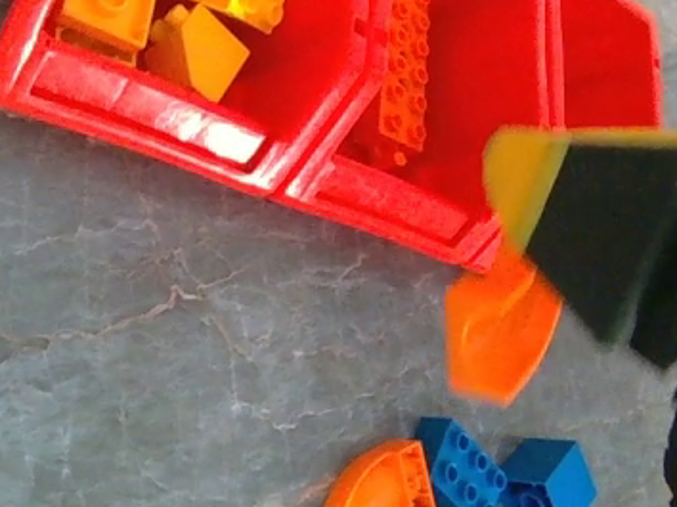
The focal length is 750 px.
<question>Report the distance the orange curved lego seen at <503, 326> lies ahead of the fingertips along the gripper's heading. In inches, please. Leave out the unit.</question>
<answer>4.7</answer>
<question>How far do the fingertips need to slide left or right to match up with the orange curved lego seen at <503, 326>? In inches, please.</question>
<answer>2.6 right</answer>
